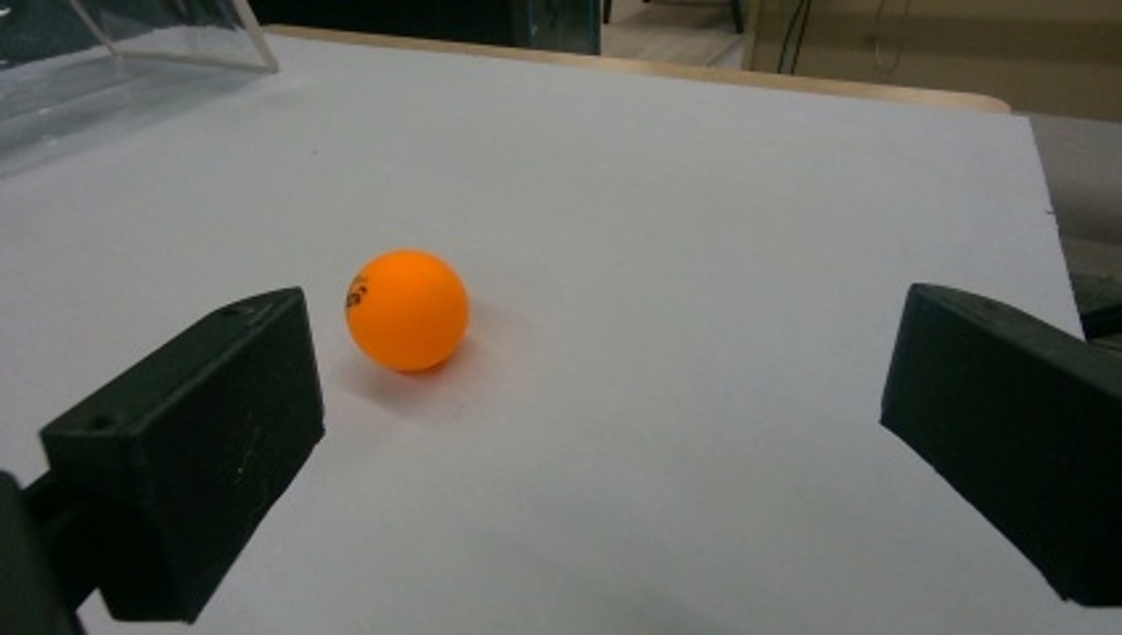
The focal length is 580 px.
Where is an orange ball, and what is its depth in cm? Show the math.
Location: (406, 297)
Endpoints: (407, 250), (407, 371)
Apparent size = 371 - 250 = 121 px
True size ~ 3.9 cm
Depth = focal length * true size / apparent size = 580 * 3.9 / 121 = 18.7 cm
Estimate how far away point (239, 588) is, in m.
0.142
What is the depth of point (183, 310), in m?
0.233
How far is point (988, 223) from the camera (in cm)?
24.9
